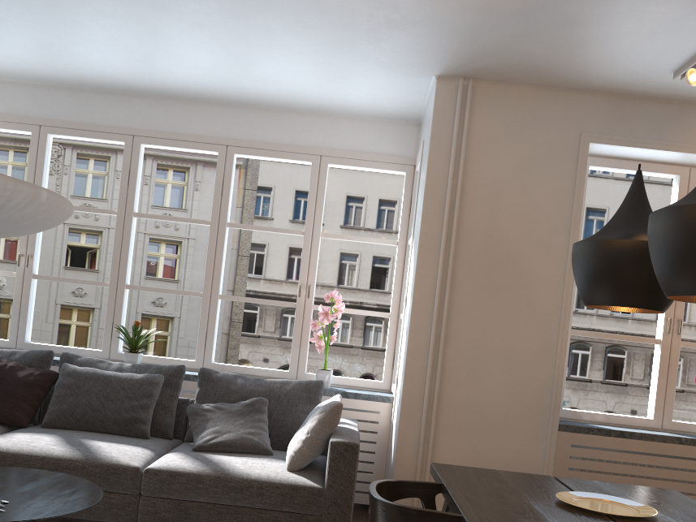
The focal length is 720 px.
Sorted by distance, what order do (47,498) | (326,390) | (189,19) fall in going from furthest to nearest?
(326,390) → (189,19) → (47,498)

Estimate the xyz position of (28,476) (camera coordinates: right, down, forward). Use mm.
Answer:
(-1336, 896, 2918)

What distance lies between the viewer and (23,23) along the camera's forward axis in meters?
4.30

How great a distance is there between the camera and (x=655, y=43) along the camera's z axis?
3.65 meters

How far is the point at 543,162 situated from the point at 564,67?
1.82ft

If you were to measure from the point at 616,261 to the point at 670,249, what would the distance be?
0.60 metres

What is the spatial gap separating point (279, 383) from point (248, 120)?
199cm

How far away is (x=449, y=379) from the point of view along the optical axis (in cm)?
423

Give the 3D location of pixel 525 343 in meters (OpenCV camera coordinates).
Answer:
(1.06, 0.49, 4.25)

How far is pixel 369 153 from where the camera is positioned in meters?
5.33

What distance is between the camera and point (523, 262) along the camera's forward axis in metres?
4.30

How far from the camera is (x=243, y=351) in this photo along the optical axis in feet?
196

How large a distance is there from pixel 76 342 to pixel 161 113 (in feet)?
194

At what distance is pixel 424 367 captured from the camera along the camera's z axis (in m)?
4.24

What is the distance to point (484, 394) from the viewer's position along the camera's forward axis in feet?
13.8

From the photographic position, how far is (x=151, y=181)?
6157cm

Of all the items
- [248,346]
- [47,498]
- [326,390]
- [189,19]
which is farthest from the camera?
[248,346]

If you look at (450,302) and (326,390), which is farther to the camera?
(326,390)

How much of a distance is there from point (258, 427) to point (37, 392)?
1.40m

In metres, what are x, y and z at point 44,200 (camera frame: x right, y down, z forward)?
(-1.19, -0.24, 2.83)

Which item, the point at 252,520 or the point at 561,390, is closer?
the point at 252,520

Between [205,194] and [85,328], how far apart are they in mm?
15139

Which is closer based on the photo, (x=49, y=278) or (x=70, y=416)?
(x=70, y=416)
